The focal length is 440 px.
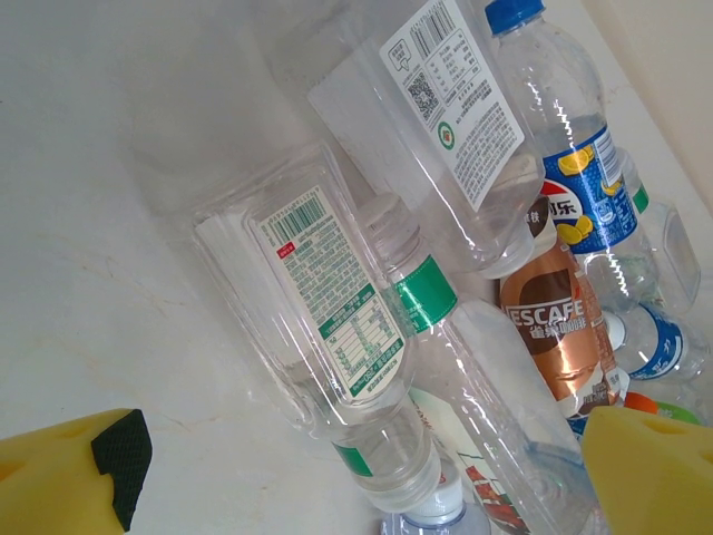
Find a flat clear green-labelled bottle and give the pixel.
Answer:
(335,324)

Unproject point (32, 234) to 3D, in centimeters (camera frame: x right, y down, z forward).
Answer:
(-10.9, -1.1, 14.5)

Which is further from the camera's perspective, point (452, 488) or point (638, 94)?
point (638, 94)

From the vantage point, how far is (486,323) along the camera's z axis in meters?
0.207

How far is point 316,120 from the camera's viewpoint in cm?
21.3

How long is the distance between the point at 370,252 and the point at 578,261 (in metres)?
0.212

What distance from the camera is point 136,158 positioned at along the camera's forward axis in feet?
0.539

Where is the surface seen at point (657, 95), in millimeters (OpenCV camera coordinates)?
(308, -176, 445)

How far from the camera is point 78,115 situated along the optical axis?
15.3cm

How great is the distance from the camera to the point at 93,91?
15.6 cm

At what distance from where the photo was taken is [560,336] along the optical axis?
0.260 metres

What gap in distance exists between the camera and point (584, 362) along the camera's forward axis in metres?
0.260

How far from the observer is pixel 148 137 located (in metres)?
0.167

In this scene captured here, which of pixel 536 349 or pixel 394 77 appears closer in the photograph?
pixel 394 77

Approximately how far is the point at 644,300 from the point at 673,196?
0.250 m

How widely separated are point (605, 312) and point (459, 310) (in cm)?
17.7

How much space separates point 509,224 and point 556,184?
0.085m
